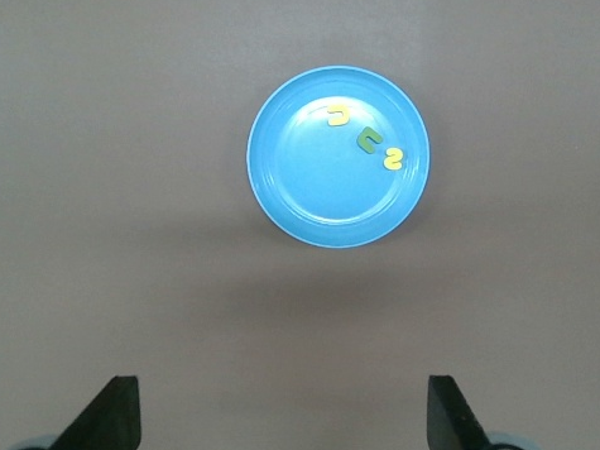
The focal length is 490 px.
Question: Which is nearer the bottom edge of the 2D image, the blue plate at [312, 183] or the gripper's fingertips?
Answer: the gripper's fingertips

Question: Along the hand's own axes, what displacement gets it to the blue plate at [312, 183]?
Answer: right by 0.6 centimetres, up by 4.8 centimetres, forward by 39.0 centimetres

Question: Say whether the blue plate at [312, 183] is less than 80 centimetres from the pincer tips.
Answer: yes

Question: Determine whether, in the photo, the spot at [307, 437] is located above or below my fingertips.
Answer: below

